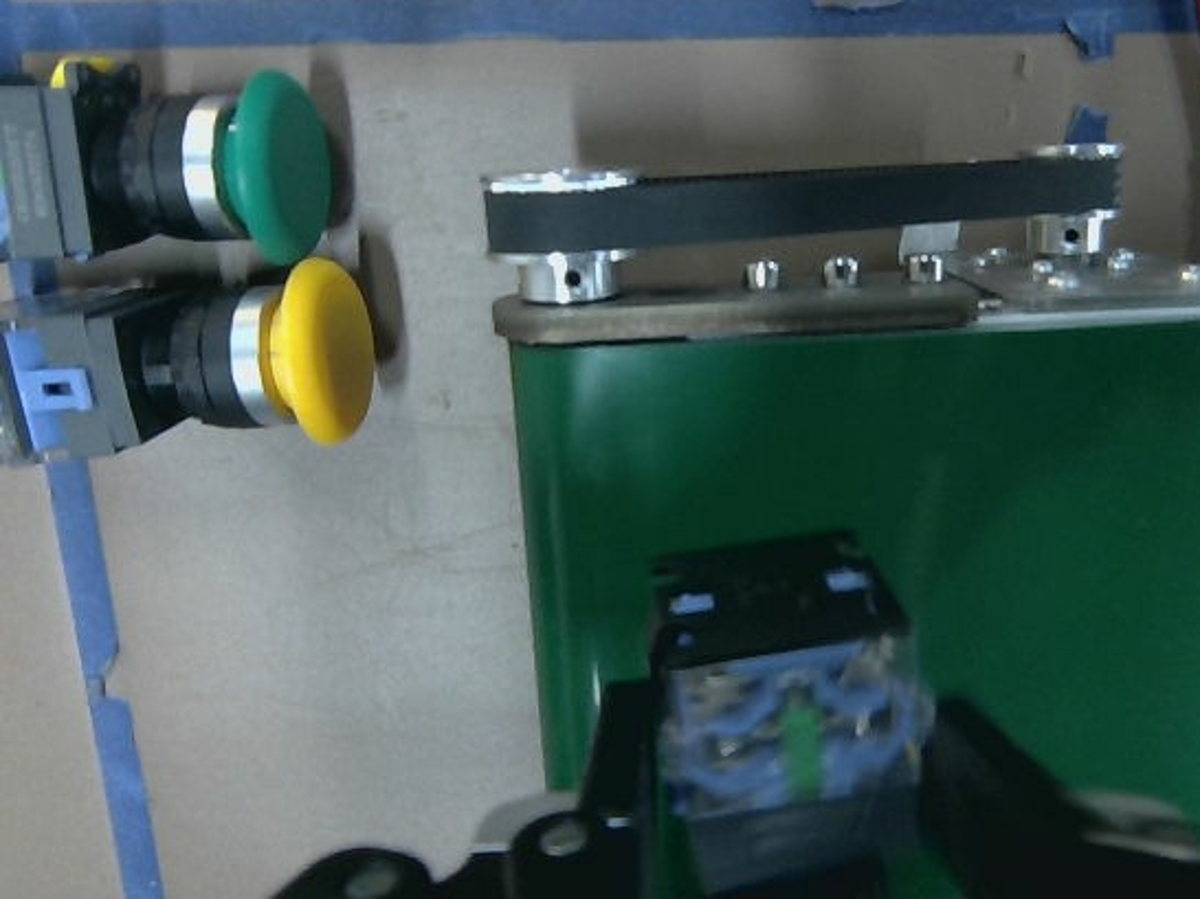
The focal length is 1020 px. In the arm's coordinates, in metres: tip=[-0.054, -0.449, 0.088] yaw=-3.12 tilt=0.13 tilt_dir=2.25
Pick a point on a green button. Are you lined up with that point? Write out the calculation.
Green button: pixel (275, 163)
Going straight down, the gripper lands at: (788, 740)
Offset right in the image ≈ -0.091 m
Offset up in the image ≈ 0.091 m
Image right, in the arm's axes = (cos(yaw), sin(yaw)) = (cos(-3.12), sin(-3.12)) = (-1.000, -0.022)
Image up, in the arm's axes = (-sin(yaw), cos(yaw)) = (0.022, -1.000)
Move = offset right × image right + offset up × image up = -0.091 × (-1.000, -0.022) + 0.091 × (0.022, -1.000) = (0.093, -0.089) m
New position = tip + move = (-0.054, -0.449) + (0.093, -0.089) = (0.039, -0.538) m
Distance to move = √(0.093² + (-0.089)²) = 0.129 m
Lined up (within 0.02 m)? 0.129 ≥ 0.02, so no
